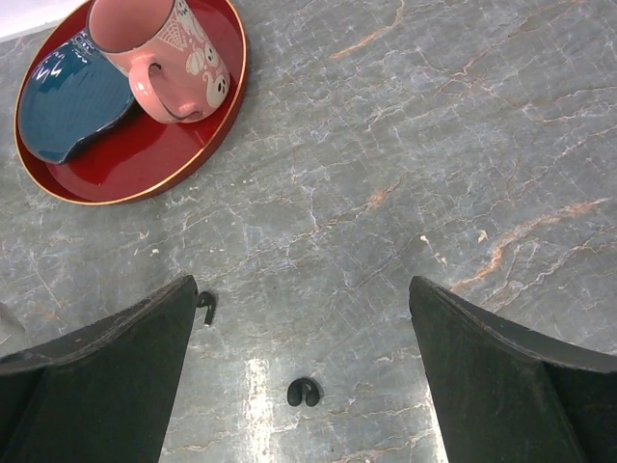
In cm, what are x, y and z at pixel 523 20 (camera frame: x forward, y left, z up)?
(36.3, -21.2, 20.6)

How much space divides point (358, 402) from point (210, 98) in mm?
322

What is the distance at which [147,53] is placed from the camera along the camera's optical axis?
0.307 m

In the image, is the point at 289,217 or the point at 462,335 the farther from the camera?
the point at 289,217

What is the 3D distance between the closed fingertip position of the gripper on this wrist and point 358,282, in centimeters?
19.2

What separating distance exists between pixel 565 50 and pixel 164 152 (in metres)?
0.411

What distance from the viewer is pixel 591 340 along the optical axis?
0.282 m

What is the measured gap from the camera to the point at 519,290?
11.89 inches

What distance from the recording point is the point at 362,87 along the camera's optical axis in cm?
38.4

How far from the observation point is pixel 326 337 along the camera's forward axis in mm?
327

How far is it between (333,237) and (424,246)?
0.082m

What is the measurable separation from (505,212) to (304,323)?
0.199 metres

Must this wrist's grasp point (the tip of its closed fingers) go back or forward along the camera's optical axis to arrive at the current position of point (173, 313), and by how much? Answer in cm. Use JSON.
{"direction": "back", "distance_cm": 2.5}

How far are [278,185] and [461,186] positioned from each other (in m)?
0.172

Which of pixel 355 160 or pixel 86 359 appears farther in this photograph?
pixel 355 160

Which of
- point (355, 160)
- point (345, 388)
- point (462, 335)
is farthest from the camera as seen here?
point (355, 160)

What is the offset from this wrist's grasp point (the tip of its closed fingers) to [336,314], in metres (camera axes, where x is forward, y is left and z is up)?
(0.181, -0.028, -0.052)

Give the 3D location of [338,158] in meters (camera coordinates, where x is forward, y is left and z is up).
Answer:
(0.369, -0.031, 0.072)

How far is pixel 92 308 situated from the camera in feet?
1.276

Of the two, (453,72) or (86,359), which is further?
(453,72)

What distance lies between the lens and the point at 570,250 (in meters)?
0.301

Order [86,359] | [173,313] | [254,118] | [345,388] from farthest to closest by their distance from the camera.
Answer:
[254,118] → [345,388] → [173,313] → [86,359]

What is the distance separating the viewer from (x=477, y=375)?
9.0 cm

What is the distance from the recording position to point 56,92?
0.451 meters

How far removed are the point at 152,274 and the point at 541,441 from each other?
37.3 cm

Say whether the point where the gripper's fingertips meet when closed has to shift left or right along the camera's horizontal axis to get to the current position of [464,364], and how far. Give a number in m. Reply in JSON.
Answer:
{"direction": "right", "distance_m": 0.043}

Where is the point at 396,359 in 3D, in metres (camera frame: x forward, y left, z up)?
(0.310, -0.074, -0.105)
